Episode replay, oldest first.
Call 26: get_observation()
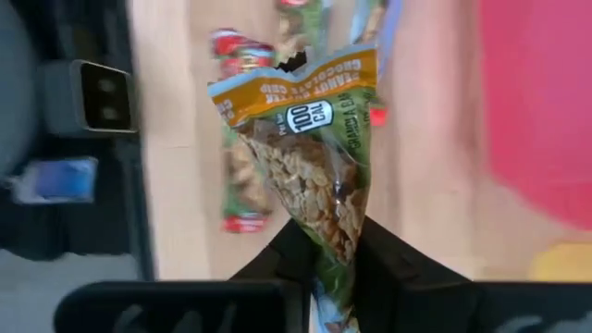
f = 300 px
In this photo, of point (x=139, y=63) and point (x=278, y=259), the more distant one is point (x=139, y=63).
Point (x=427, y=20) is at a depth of 18 cm.
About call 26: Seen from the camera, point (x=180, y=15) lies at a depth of 21 cm.
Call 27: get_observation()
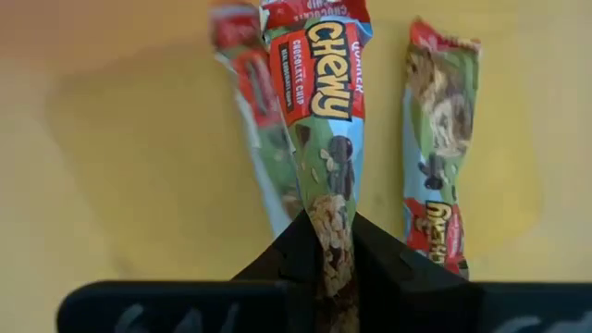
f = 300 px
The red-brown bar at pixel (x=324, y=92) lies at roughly 8 cm from the camera.
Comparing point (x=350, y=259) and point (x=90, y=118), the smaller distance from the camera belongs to point (x=350, y=259).
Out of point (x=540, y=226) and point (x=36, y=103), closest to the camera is point (x=36, y=103).
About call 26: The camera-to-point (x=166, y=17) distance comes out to 21 cm.
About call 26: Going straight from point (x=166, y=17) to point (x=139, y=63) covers 4 cm.
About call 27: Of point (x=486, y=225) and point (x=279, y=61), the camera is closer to point (x=279, y=61).
